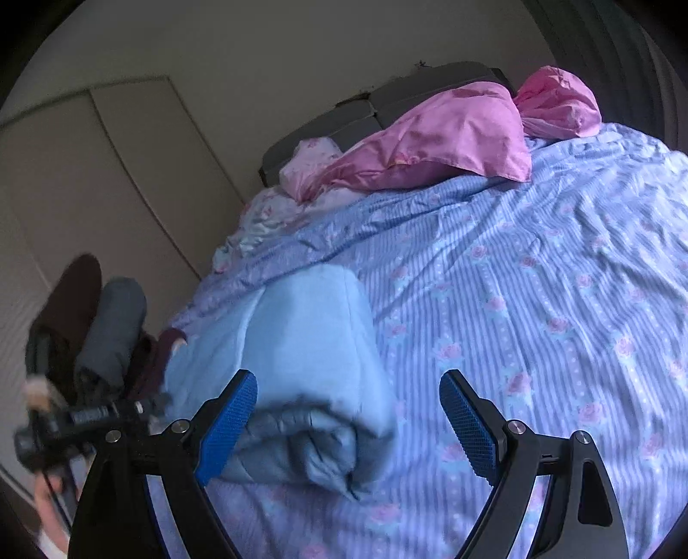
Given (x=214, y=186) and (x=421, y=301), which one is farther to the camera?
(x=214, y=186)

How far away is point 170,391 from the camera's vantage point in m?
0.211

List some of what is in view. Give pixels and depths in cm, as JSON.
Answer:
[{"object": "blue striped floral cover", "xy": [537, 301], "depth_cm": 20.3}]

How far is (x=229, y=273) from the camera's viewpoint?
2.585 feet

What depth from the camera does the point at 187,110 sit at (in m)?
1.636

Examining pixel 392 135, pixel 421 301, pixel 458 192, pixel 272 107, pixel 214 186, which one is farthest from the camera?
pixel 214 186

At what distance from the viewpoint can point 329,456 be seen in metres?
0.147

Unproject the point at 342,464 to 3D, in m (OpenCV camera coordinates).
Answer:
(-0.004, 0.109, 0.147)

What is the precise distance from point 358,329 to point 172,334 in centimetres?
38.3

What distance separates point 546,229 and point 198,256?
74.50 inches

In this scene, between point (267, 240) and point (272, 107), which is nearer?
point (267, 240)

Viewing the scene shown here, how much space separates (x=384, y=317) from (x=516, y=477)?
0.246 m

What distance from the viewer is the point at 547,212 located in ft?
0.911

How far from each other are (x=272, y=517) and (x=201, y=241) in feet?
6.218

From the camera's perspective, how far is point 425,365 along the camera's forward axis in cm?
22.0

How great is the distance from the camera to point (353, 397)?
0.140m

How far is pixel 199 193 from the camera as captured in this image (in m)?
1.729

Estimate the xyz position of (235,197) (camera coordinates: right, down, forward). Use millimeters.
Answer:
(-1011, -886, 2116)
